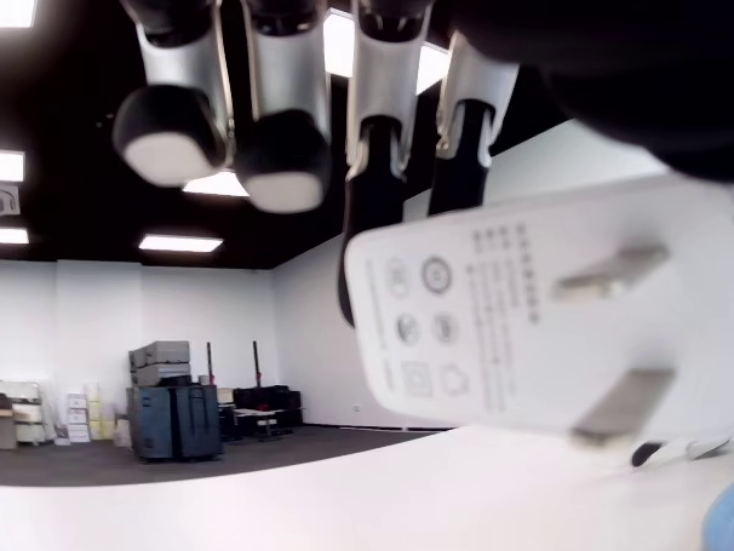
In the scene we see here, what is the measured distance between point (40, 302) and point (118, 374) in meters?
1.382

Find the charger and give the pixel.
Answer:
(551, 327)

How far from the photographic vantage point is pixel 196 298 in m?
6.548

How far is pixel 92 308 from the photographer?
5646 mm

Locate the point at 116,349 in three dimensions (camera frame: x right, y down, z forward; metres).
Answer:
(-3.142, 0.931, 5.716)

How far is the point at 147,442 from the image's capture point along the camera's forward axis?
4.058 meters

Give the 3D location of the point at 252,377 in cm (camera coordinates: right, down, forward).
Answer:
(-156.8, 139.5, 674.6)

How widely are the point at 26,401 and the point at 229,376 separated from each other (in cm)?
288.7

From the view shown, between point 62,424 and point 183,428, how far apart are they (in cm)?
230.9

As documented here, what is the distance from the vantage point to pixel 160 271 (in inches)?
248.80

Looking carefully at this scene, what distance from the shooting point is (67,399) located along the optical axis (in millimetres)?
5167

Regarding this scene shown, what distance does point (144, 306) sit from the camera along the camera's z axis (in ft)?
19.935

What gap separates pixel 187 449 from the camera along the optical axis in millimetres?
4151

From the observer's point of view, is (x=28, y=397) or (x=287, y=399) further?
(x=287, y=399)

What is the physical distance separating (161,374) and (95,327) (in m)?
1.810

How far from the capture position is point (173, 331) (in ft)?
20.484

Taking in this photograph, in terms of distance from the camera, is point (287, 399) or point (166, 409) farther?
point (287, 399)
